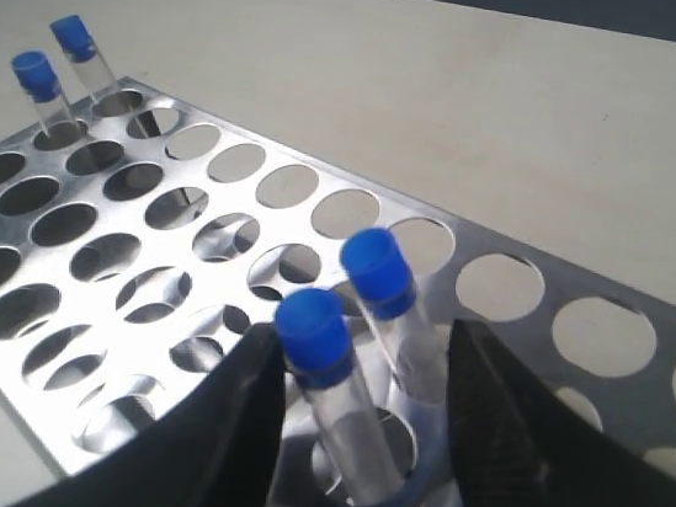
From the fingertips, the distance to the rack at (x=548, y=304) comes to 4.9 cm.
